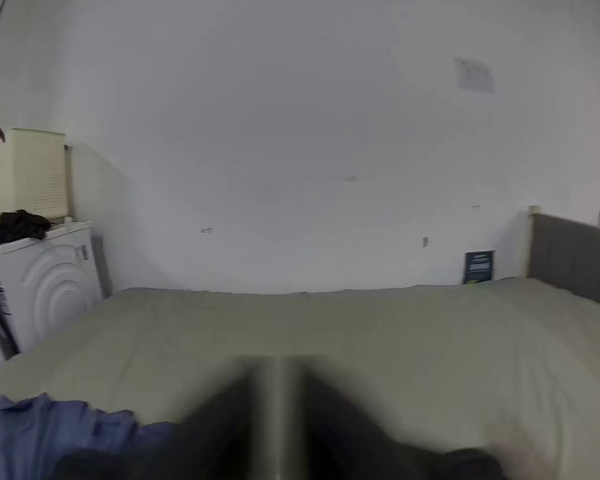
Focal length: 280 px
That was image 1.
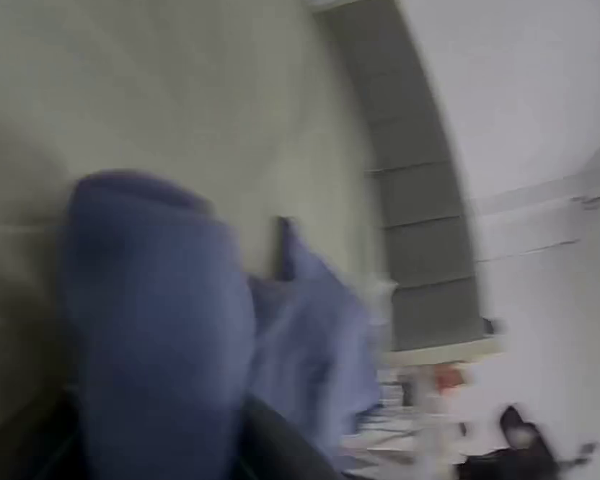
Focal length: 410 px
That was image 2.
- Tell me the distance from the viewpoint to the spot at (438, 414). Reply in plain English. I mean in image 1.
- 17.3 inches, roughly.
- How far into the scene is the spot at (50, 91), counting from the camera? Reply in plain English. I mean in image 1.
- About 42.3 inches from the camera.
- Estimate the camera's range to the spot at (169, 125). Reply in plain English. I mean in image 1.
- That's 44.0 inches.
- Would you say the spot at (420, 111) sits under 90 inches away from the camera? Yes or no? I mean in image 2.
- Yes.
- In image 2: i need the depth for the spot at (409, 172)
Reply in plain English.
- About 43.9 inches from the camera.
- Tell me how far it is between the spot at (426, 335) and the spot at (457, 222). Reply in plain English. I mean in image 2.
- They're about 11.7 inches apart.
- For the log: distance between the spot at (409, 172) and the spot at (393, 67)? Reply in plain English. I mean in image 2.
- Looks like 13.2 inches.
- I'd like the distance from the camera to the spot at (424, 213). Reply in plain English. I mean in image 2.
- That's 43.1 inches.
